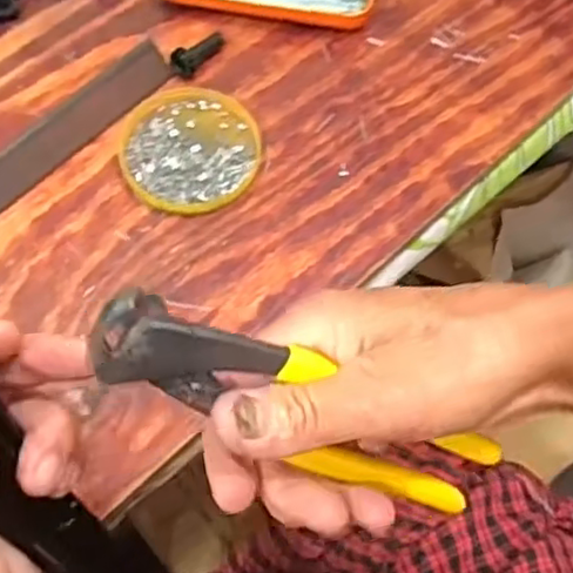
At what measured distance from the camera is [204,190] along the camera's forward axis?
0.46m

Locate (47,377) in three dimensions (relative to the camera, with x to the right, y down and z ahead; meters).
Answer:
(-0.085, 0.033, 0.274)

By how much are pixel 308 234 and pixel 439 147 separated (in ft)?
0.34

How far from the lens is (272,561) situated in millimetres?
628

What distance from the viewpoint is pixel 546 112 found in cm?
50.4

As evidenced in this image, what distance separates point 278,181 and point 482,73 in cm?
16.0

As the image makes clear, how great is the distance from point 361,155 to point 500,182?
0.10 m

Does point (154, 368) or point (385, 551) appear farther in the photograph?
point (385, 551)

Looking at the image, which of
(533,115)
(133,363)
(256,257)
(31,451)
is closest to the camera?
(133,363)

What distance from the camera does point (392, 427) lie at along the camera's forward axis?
0.809ft

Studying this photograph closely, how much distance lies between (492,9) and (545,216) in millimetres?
726

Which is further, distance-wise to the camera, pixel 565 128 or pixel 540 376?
pixel 565 128

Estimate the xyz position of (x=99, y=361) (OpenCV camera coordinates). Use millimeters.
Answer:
(-59, 23, 240)

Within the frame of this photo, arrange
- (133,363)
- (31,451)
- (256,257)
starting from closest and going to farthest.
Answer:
(133,363) < (31,451) < (256,257)

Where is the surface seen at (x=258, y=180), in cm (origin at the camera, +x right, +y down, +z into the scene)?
(-1.7, -6.4, 46.4)

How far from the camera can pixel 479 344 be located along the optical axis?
0.817ft

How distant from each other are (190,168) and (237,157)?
0.03 metres

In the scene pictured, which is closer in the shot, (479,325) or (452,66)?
(479,325)

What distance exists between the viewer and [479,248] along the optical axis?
1.02 m

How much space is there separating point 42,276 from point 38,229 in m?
0.03

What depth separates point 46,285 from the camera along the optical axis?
0.43 meters

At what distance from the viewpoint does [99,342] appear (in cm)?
24.0

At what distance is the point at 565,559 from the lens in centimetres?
53.8
